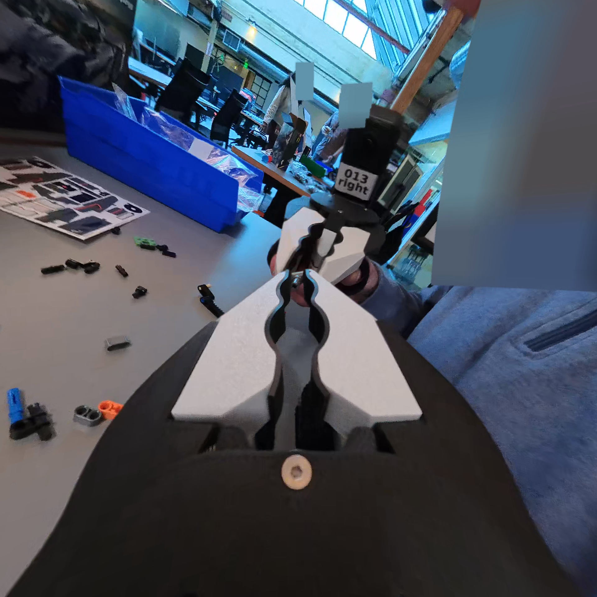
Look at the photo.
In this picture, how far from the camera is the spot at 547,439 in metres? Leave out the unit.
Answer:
0.140
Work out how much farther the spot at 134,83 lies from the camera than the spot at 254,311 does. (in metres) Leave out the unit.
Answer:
1.628
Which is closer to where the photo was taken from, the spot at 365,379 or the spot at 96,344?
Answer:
spot at 365,379
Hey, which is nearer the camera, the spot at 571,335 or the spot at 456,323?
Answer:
spot at 571,335
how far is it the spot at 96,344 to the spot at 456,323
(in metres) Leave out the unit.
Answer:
0.321
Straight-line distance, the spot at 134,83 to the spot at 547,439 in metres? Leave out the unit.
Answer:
2.564
